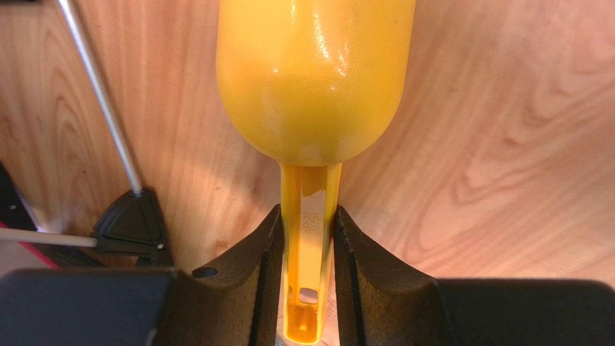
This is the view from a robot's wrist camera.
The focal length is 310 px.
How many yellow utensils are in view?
Just one
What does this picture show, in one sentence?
It shows a black gripper holding a shiny yellow kitchen-style utensil over a wooden surface.
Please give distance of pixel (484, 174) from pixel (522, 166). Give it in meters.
0.013 metres
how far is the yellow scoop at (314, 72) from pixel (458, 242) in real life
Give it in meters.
0.103 metres
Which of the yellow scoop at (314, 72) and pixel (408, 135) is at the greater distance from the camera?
Pixel (408, 135)
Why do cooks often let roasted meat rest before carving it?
Resting helps the meat keep more of its juices when it is cut.
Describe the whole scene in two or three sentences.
A glossy yellow utensil with a rounded head and a narrow handle is held between two black gripper fingers. Below it is a light brown wooden surface with visible grain. At the left are grey rods, a black bracket-like part and a bit of something pink or red.
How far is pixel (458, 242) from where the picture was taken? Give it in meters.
0.139 metres
